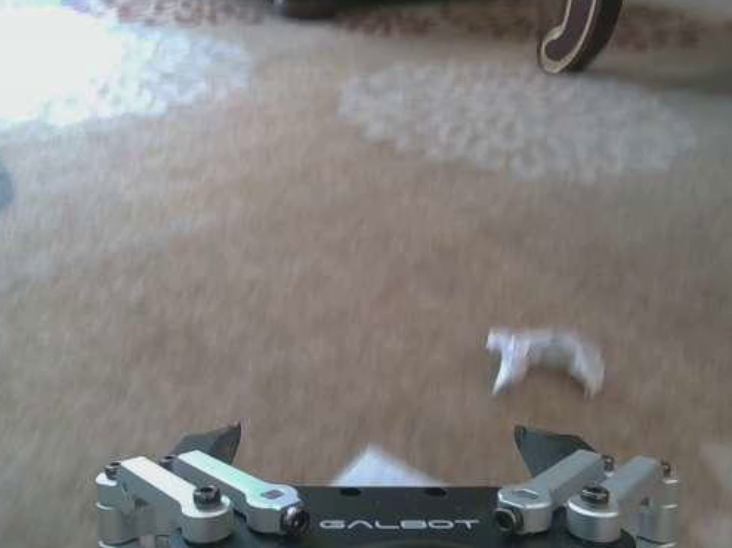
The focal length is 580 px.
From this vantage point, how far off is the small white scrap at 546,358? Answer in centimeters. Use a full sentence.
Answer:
The z-distance from the camera to the small white scrap at 546,358 is 35.7cm.
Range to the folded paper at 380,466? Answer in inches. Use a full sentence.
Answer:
In camera coordinates, the folded paper at 380,466 has a depth of 11.5in.
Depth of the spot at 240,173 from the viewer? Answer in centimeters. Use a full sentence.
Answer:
The depth of the spot at 240,173 is 57.3cm.
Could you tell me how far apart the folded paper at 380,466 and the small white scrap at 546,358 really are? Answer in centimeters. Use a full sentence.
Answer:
Taking depth into account, the folded paper at 380,466 and the small white scrap at 546,358 are 13.0cm apart.
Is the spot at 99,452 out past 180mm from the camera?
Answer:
yes
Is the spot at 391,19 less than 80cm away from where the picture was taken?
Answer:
no
